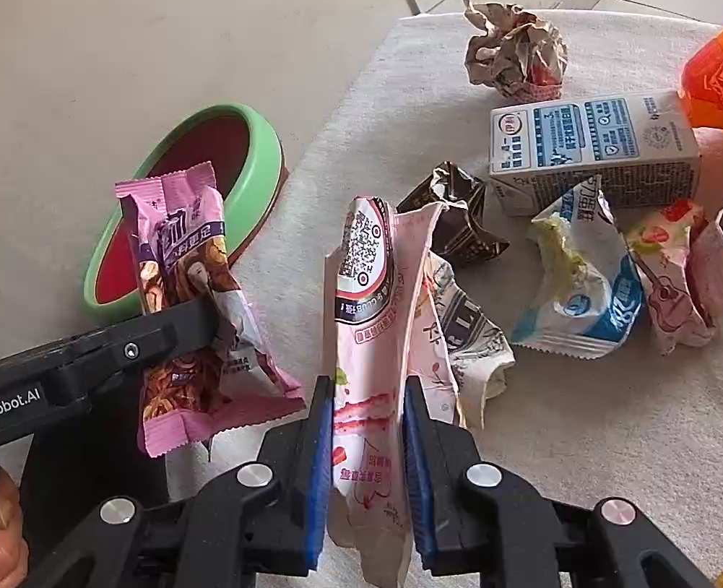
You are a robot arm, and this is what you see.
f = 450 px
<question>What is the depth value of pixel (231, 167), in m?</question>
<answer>0.448 m.</answer>
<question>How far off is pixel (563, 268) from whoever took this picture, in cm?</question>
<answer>I'd estimate 17.6 cm.</answer>
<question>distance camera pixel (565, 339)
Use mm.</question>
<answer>The depth is 166 mm.</answer>
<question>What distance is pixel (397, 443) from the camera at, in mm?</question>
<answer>It's about 103 mm away.</answer>
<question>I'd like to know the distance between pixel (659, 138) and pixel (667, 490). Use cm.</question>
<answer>Best guess: 16.1 cm.</answer>
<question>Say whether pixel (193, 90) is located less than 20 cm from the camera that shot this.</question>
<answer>no</answer>
